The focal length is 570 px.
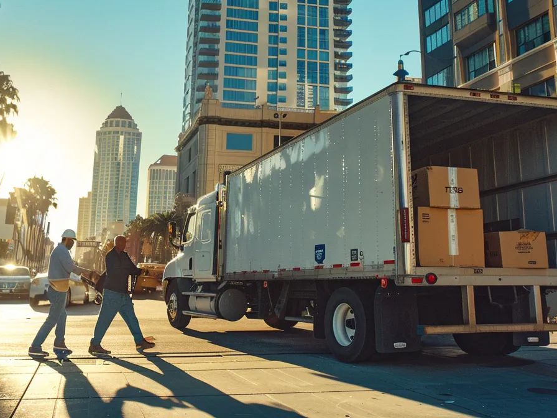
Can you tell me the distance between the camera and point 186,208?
60.5 meters

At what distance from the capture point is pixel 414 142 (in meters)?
9.47

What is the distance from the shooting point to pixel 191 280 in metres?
12.6

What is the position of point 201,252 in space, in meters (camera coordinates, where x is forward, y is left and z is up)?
(12.31, 1.66, -0.95)

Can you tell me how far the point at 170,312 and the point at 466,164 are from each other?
7.37m

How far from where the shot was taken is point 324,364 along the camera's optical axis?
749cm

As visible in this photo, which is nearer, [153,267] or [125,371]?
[125,371]

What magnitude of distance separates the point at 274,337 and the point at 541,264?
18.2 feet

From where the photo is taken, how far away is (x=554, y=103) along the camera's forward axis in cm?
788

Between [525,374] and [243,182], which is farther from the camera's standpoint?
[243,182]

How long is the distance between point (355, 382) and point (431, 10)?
4767cm

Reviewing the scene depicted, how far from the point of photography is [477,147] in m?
9.34

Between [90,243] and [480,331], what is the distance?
3289 centimetres

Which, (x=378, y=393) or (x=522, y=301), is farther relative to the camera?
(x=522, y=301)

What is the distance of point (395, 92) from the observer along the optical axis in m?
6.88

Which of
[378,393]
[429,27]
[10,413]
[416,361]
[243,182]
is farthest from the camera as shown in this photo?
[429,27]

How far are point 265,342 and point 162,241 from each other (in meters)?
61.9

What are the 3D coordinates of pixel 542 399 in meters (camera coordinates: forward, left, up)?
(5.25, -2.48, -1.78)

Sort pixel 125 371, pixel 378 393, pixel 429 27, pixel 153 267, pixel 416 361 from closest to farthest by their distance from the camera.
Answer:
pixel 378 393 < pixel 125 371 < pixel 416 361 < pixel 153 267 < pixel 429 27

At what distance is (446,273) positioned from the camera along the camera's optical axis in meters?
6.73

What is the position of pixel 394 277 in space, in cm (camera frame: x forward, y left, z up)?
(657, -136, -80)

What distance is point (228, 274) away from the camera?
11.4m

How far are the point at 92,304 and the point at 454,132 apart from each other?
1641 centimetres
